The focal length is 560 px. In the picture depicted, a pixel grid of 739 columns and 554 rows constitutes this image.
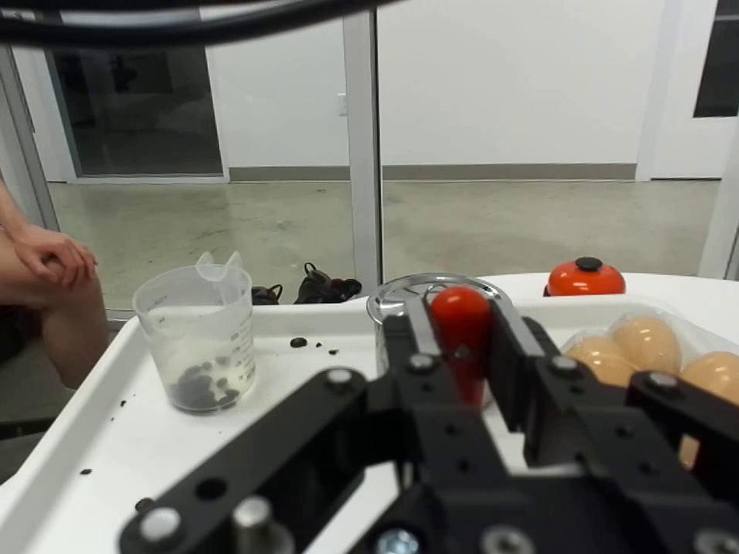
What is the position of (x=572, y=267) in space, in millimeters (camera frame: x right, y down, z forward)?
(182, -9, 515)

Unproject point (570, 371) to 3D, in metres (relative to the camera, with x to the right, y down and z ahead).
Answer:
(0.045, 0.021, 0.129)

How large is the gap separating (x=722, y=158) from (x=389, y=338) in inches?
142.19

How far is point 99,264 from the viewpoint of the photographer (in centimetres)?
237.1

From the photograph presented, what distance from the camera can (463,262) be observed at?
2332 millimetres

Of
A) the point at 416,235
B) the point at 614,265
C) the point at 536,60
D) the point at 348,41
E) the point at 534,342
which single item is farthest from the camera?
the point at 536,60

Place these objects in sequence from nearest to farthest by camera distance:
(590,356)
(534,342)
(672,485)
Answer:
1. (672,485)
2. (534,342)
3. (590,356)

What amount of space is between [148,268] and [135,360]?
6.593 feet

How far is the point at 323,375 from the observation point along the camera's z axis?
12.1cm

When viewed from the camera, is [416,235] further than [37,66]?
No

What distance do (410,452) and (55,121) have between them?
3649 mm

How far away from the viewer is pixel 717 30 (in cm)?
285.5

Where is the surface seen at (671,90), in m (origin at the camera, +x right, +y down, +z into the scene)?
(1.568, -0.970, 2.991)

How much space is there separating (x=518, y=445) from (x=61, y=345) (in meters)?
1.04

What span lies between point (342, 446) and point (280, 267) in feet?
7.23

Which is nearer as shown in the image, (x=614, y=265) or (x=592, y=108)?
(x=614, y=265)

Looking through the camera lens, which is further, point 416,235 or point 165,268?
point 416,235

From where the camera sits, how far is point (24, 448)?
1327mm

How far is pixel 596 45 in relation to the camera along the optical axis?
2.90m

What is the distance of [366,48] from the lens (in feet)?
4.75

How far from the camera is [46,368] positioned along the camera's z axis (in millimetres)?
1603

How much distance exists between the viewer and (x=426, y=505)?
90mm

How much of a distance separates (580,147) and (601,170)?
0.18m
